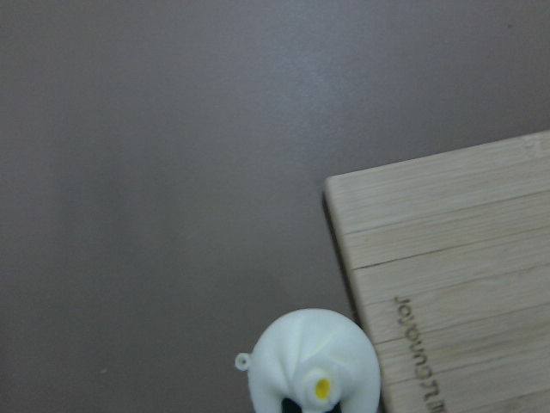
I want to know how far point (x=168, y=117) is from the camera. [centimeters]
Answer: approx. 29.9 cm
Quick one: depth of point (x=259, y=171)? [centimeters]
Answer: approx. 28.6 cm
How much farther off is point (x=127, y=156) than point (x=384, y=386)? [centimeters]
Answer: approx. 5.5 cm
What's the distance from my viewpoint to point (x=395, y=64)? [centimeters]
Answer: approx. 31.4 cm
